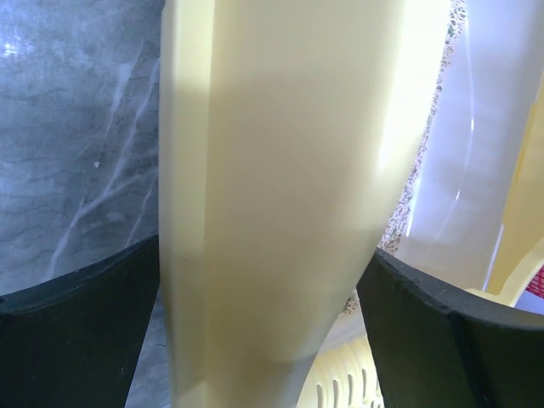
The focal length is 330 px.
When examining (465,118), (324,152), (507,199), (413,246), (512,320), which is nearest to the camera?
(512,320)

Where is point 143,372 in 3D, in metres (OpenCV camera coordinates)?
(-0.082, 0.107, 0.211)

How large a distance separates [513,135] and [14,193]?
0.333 meters

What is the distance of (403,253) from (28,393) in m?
0.321

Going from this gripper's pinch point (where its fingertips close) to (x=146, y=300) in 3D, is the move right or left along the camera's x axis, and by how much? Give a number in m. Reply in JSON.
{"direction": "left", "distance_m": 0.043}

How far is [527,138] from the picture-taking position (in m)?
0.252

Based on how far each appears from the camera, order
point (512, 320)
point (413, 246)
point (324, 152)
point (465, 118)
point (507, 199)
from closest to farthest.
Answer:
point (512, 320) → point (324, 152) → point (507, 199) → point (465, 118) → point (413, 246)

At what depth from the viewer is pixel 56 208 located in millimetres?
160

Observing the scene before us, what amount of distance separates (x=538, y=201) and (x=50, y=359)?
0.298 metres

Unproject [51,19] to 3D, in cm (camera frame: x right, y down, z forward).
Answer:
(-9.4, -8.0, 14.0)

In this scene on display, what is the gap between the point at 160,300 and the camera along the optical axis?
20.3 centimetres

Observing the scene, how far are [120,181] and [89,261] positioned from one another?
46 millimetres

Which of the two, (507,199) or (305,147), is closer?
(305,147)

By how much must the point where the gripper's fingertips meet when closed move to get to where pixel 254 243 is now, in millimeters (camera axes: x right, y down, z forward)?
(1, -6, -47)

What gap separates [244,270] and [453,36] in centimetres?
29.3

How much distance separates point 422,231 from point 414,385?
0.265 metres

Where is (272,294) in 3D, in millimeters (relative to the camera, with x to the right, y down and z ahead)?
(1, 27, 103)

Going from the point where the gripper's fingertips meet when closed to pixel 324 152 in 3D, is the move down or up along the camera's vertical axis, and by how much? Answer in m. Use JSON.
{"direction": "up", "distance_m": 0.032}

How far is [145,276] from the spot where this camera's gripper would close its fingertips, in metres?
0.048

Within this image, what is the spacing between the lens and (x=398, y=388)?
96 millimetres

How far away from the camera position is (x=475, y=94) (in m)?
0.286

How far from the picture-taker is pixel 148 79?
16.8cm

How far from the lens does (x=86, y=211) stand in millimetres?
168

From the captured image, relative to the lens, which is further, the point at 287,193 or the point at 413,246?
the point at 413,246

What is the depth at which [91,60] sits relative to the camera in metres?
0.152

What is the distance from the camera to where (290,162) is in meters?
0.094

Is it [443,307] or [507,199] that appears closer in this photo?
[443,307]
